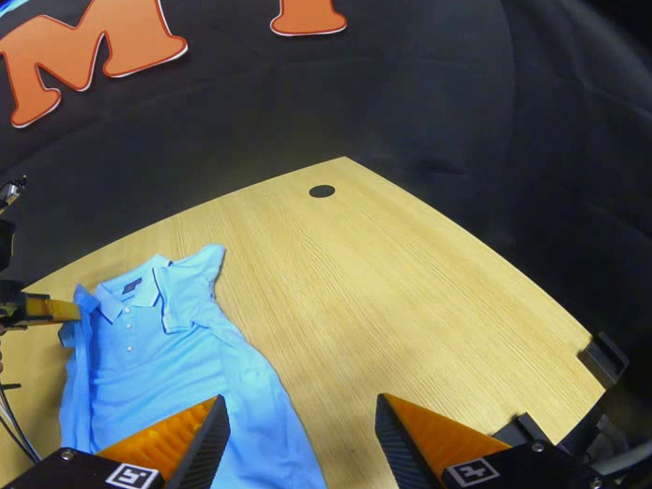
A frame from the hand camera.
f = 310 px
**Question:** Say how far the light blue polo shirt seen at (189, 369) is from the spot at (433, 343). (Unit: meters)
**Answer:** Approximately 0.280 m.

**Question:** Find the depth of the spot at (280, 91). (Unit: meters)
**Answer:** Approximately 0.522 m.

**Question:** Depth to the light blue polo shirt seen at (189, 369), please. (Unit: meters)
**Answer:** Approximately 0.292 m.

**Question:** Determine the distance from the spot at (425, 470) to the wooden tabletop seen at (403, 303). (Unit: meters)
**Answer:** Approximately 0.290 m.

**Question:** What's the distance from my viewpoint to the wooden tabletop seen at (403, 303), in meters?
**Answer:** Approximately 0.350 m.

**Question:** Estimate depth: the spot at (295, 72). (Unit: meters)
**Answer:** Approximately 0.503 m.

**Question:** Between the spot at (425, 470) and the spot at (202, 408), which is further from where the shot was taken?
**Answer:** The spot at (202, 408).

